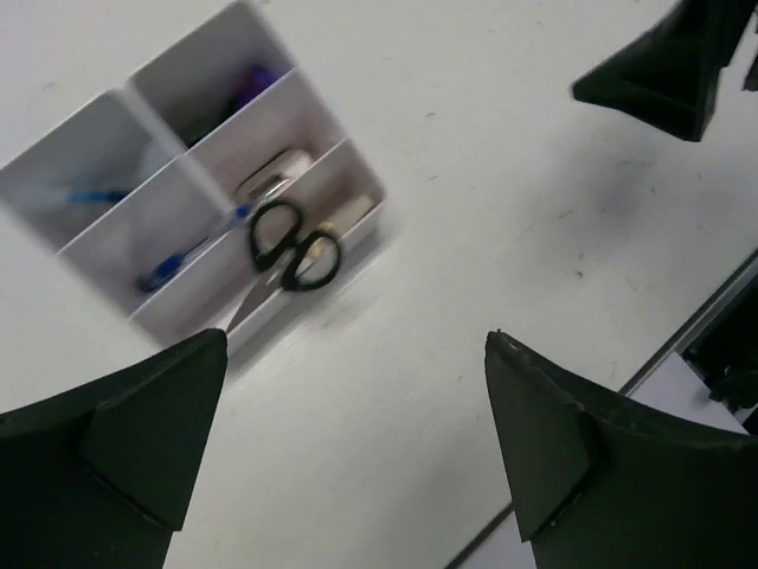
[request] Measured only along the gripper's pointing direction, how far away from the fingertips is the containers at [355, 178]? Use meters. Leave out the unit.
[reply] 0.217
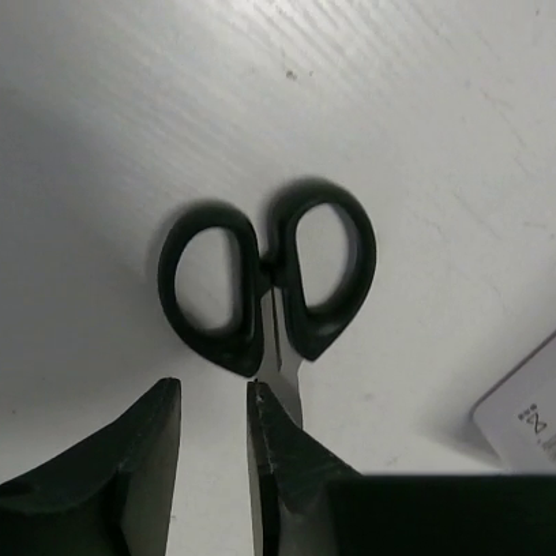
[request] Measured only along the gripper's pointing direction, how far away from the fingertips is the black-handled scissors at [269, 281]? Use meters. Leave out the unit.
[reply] 0.029
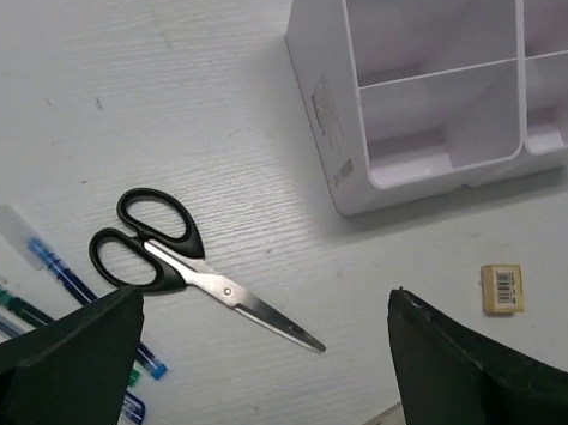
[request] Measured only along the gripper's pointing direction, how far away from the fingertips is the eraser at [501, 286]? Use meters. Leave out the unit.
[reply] 0.095
